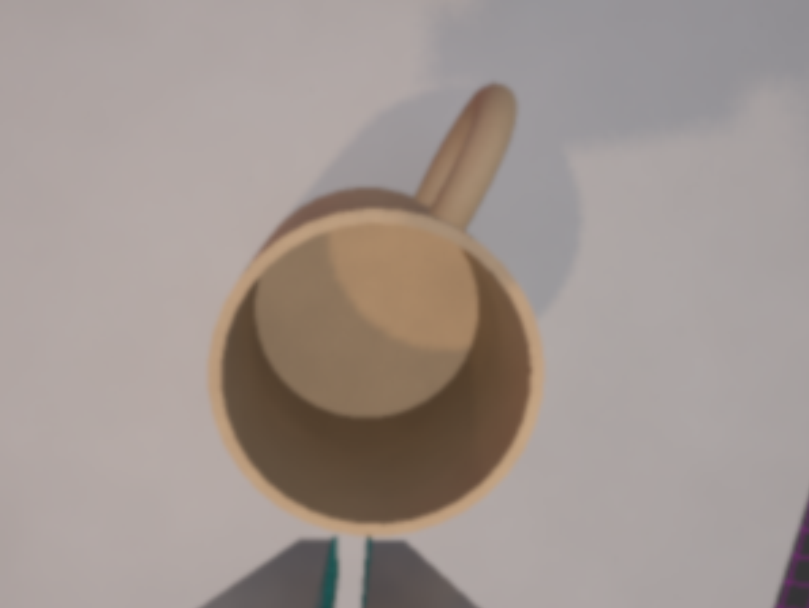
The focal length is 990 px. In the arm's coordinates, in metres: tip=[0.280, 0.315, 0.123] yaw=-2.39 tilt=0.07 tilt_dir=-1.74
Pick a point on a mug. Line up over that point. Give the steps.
Mug: at (384, 348)
Going straight down, the gripper lands at: (346, 319)
Error right in the picture ~ 0.012 m
Error up in the picture ~ -0.009 m
Picture right, in the arm's axes = (cos(yaw), sin(yaw)) = (cos(-2.39), sin(-2.39)) = (-0.731, -0.683)
Picture up, in the arm's axes = (-sin(yaw), cos(yaw)) = (0.683, -0.731)
Move = error right * picture right + error up * picture up = 0.012 * (-0.731, -0.683) + (-0.009) * (0.683, -0.731) = (-0.015, -0.002) m
New position = tip + move = (0.280, 0.315) + (-0.015, -0.002) = (0.265, 0.313) m
Distance to move = sqrt((-0.015)**2 + (-0.002)**2) = 0.015 m
Lined up to begin with (within 0.02 m)? 0.015 < 0.02, so yes
